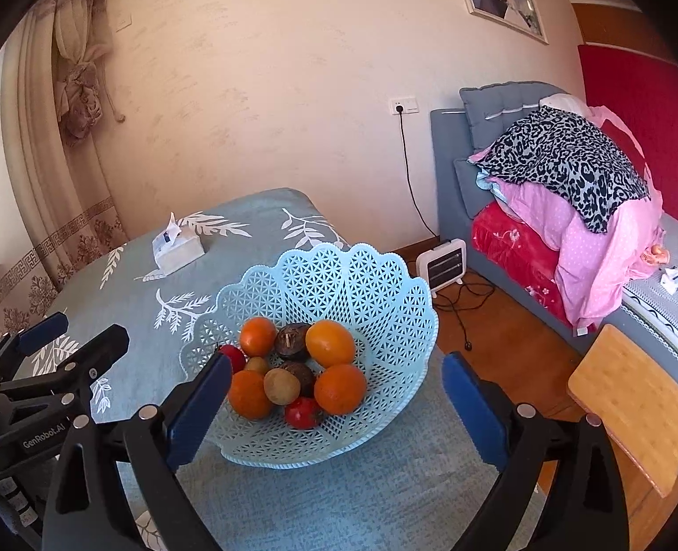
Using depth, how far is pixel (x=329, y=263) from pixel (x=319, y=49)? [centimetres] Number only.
126.4
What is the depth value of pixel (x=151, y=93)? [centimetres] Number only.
79.6
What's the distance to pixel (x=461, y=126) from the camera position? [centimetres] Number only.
124.4
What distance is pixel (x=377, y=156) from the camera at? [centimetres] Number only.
132.5
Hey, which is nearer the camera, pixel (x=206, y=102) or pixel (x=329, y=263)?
pixel (x=329, y=263)
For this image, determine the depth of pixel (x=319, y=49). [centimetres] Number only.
96.2
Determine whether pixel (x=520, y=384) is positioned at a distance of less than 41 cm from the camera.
Nope
